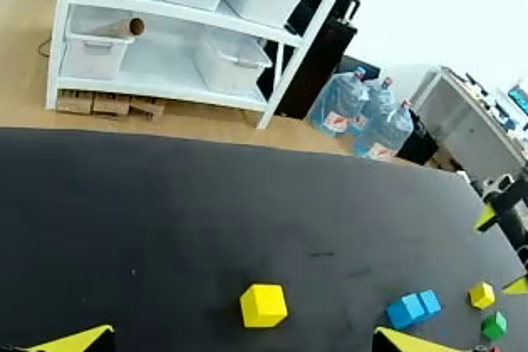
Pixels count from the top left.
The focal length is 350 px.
**I need the width of the yellow cube seen at (265, 300).**
about 1.6 inches

